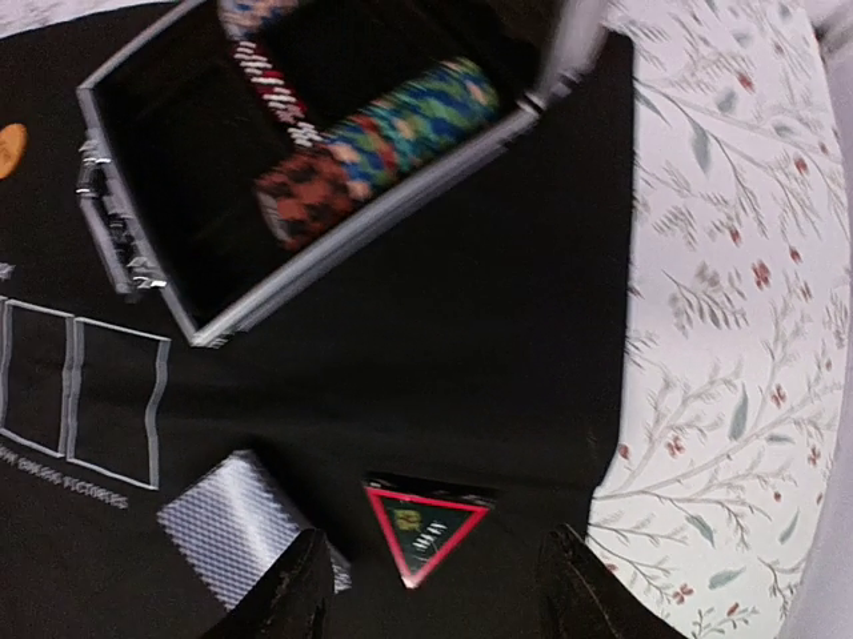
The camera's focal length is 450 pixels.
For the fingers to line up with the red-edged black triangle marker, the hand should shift 0.003 m to the left.
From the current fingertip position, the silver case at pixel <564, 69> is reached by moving 0.063 m to the right, 0.114 m up and 0.156 m forward.
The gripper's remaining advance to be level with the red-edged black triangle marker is 0.087 m.
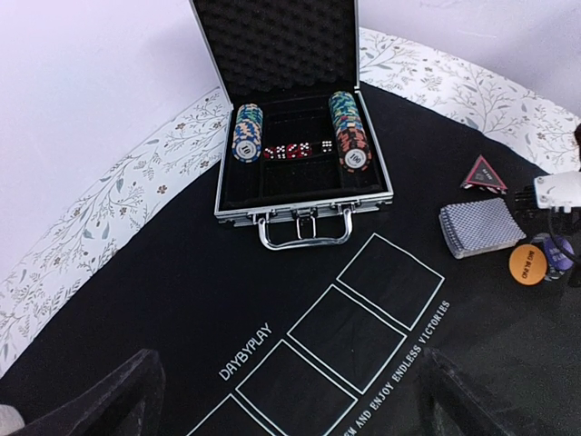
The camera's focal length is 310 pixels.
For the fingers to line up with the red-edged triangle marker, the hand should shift 0.254 m to the right.
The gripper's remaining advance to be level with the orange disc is 0.163 m.
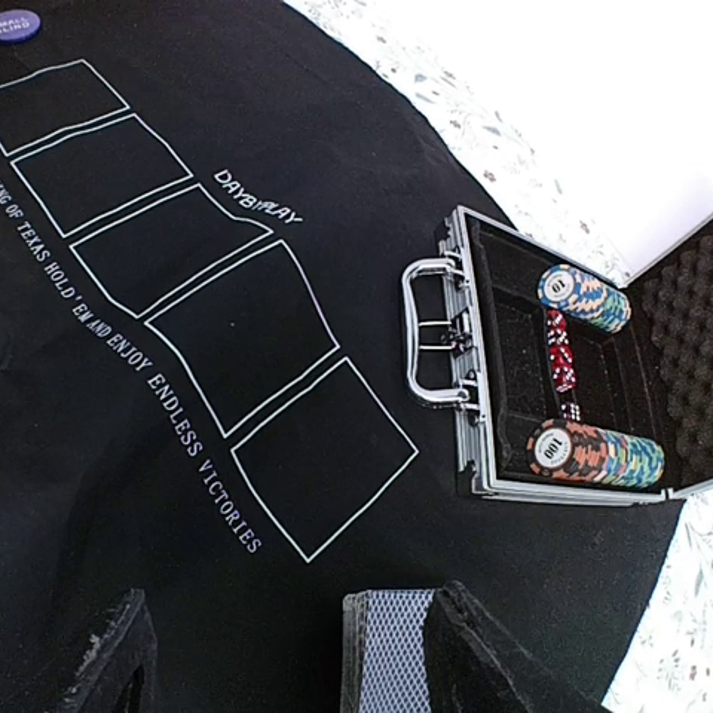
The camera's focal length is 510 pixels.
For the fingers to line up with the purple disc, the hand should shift 0.215 m to the left.
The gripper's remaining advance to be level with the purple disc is 0.328 m.
